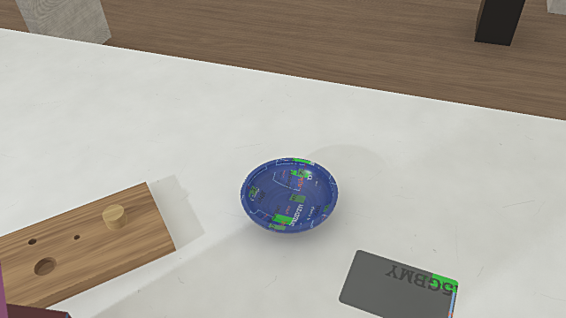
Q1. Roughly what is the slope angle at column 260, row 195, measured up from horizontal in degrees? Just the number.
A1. 34

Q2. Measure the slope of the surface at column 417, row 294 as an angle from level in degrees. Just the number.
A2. 0

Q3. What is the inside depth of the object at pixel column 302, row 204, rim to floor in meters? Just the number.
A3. 0.02

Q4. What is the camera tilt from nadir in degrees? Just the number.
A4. 47

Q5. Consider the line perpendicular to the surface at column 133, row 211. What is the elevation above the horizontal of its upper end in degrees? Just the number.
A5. 90

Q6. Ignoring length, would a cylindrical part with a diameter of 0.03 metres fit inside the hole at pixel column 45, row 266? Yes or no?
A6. No.

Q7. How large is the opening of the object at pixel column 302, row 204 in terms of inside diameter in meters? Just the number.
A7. 0.08

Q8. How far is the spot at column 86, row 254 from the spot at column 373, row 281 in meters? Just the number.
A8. 0.25

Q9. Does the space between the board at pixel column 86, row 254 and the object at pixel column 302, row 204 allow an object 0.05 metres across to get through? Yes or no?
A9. Yes.

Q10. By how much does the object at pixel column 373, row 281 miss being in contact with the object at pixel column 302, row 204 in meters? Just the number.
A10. 0.04

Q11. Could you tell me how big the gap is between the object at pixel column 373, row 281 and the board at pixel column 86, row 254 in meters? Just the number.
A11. 0.15

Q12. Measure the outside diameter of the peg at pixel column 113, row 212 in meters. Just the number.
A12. 0.02

